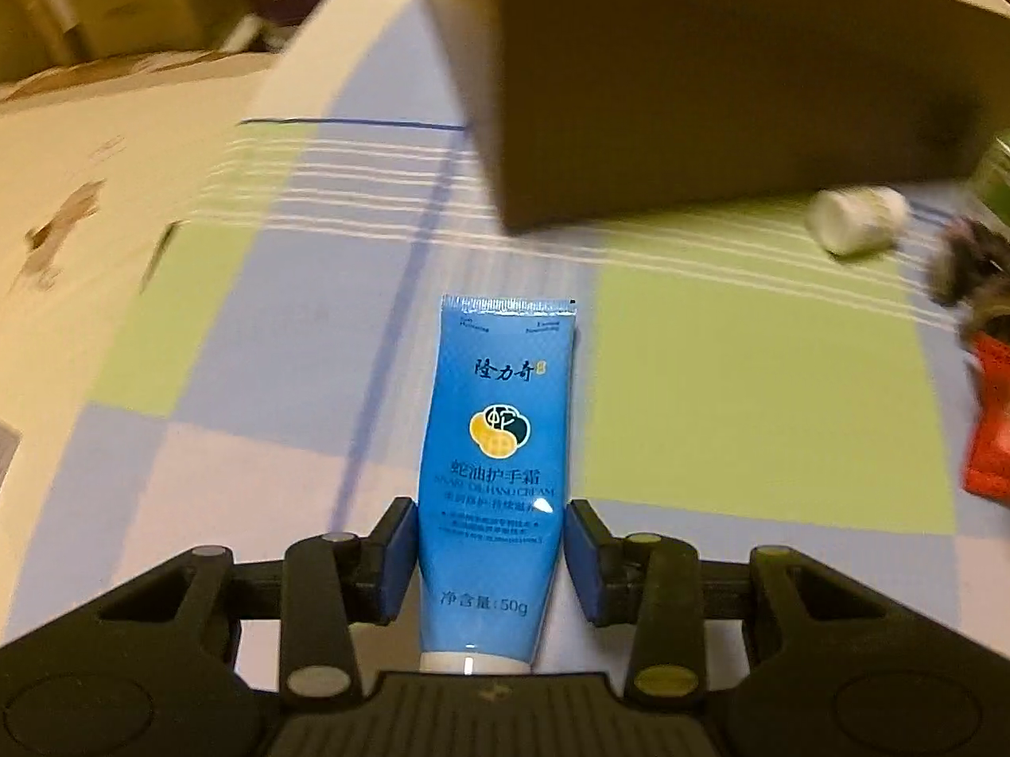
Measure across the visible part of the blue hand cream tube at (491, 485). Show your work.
True span ≈ 4.0 cm
Opposite edges: (419, 481), (564, 490)
Span in the image = sqrt((564 - 419)^2 + (490 - 481)^2) = 145 px
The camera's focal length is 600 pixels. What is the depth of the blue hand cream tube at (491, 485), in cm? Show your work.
Distance from the camera = focal length * true span / span in the image = 600 * 4.0 / 145 = 16.6 cm
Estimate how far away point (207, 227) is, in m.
0.247
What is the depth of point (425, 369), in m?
0.206
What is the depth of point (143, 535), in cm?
17.2
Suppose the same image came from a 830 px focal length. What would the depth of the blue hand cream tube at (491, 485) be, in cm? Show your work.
Distance from the camera = focal length * true span / span in the image = 830 * 4.0 / 145 = 22.9 cm
